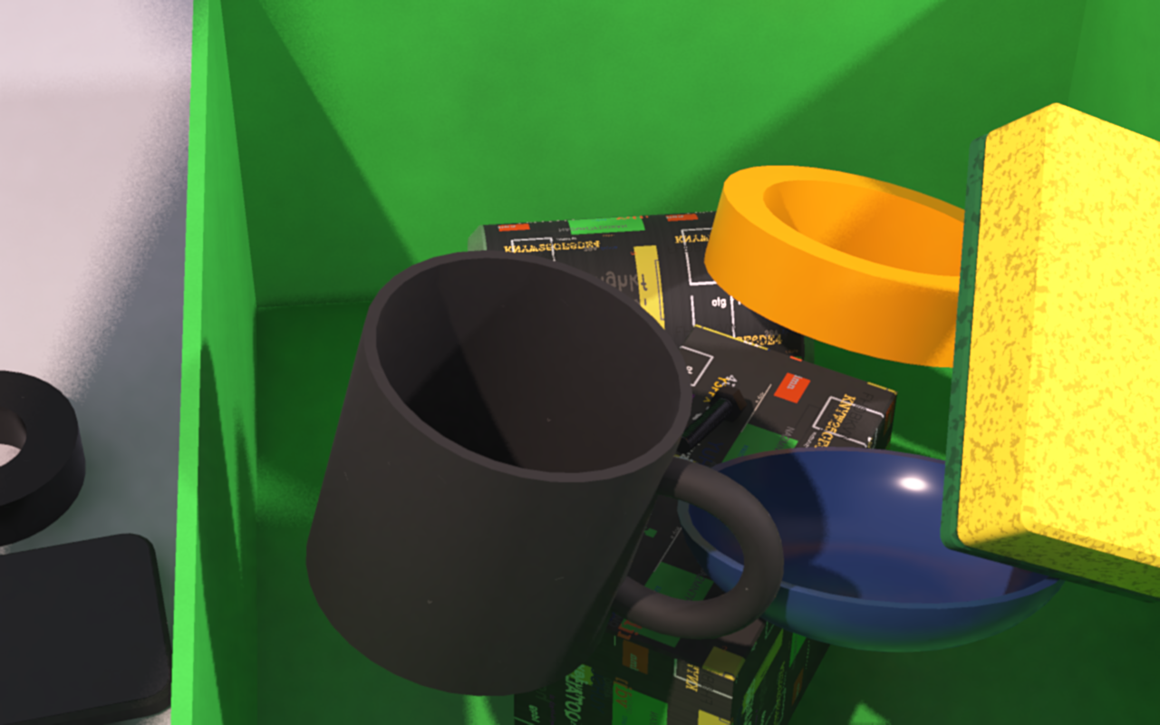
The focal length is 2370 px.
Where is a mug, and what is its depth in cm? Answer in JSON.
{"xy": [499, 537], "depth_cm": 56.0}
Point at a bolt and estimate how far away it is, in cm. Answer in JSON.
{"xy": [712, 417], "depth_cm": 69.5}
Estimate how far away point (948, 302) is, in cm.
68.9
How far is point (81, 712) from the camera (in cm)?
72.3
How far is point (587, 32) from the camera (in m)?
0.793
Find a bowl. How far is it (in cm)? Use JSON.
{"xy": [865, 552], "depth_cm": 67.1}
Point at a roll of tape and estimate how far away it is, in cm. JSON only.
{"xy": [836, 279], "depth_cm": 68.8}
